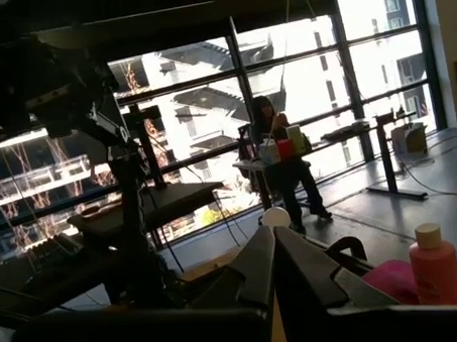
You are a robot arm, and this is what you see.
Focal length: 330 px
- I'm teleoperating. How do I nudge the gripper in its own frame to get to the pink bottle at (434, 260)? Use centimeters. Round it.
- 20 centimeters right, 16 centimeters down, 22 centimeters forward
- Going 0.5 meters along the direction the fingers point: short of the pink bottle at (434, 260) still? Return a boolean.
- false
